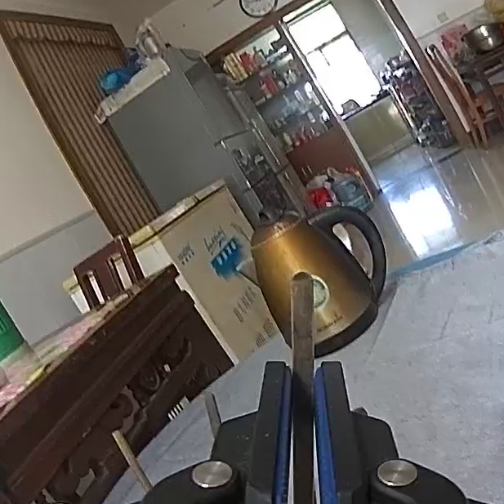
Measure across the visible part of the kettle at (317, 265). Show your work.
Physical span: about 21.1 cm
Edges: (298, 215), (348, 343)
Apparent span = sqrt((348 - 298)^2 + (343 - 215)^2) = 137 px
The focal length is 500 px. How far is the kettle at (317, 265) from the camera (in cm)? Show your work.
Depth = focal length * physical span / apparent span = 500 * 21.1 / 137 = 77.0 cm
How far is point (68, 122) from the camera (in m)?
2.829
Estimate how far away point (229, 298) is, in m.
2.295
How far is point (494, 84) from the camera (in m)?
4.096
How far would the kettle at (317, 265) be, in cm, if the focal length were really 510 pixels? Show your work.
Depth = focal length * physical span / apparent span = 510 * 21.1 / 137 = 78.5 cm
